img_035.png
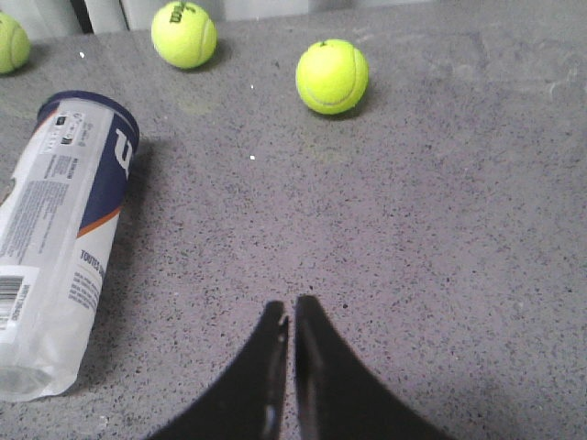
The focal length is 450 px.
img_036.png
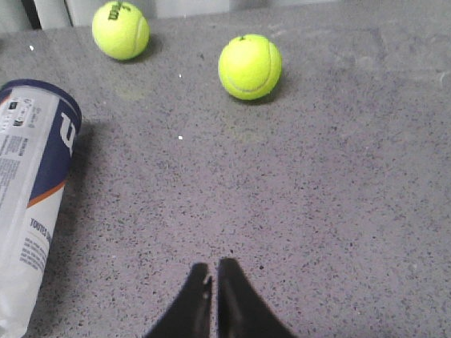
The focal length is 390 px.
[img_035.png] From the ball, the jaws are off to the right as seen in the photo.
